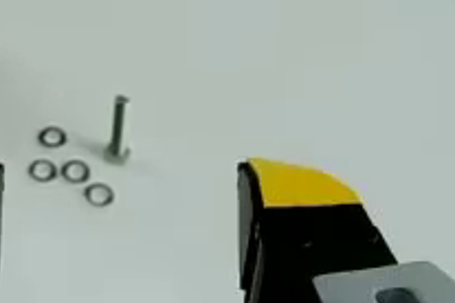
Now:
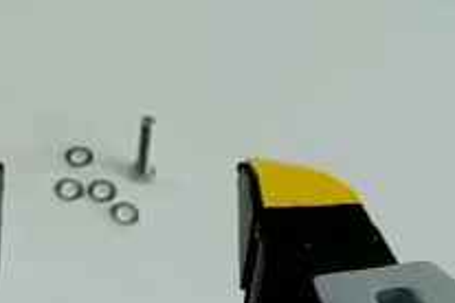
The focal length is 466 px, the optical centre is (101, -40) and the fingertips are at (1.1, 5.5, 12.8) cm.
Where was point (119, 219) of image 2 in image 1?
[93, 200]
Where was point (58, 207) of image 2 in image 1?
[32, 188]
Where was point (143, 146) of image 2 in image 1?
[117, 125]
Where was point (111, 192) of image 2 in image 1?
[84, 172]
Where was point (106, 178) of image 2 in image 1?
[79, 159]
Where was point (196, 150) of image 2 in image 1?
[173, 132]
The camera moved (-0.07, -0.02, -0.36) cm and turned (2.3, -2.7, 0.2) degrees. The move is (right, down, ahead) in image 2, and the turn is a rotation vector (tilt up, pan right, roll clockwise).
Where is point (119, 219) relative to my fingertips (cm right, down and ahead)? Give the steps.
In image 1: (93, 200)
Lens distortion: too large to triangulate
Depth ~ 26.1 cm
Right of the camera ~ 1.1 cm
Down from the camera ~ 16.3 cm
From the fingertips = (right, down, depth) - fingertips = (1.1, 16.3, 26.1) - (1.1, 5.5, 12.8) = (0.0, 10.8, 13.3) cm
Would closing now pinch that exact spot? no
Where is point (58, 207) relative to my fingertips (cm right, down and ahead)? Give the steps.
In image 1: (32, 188)
Lens distortion: too large to triangulate
Depth ~ 26.8 cm
Right of the camera ~ -2.8 cm
Down from the camera ~ 15.9 cm
From the fingertips = (right, down, depth) - fingertips = (-2.8, 15.9, 26.8) - (1.1, 5.5, 12.8) = (-3.9, 10.4, 14.0) cm
Would closing now pinch that exact spot? no
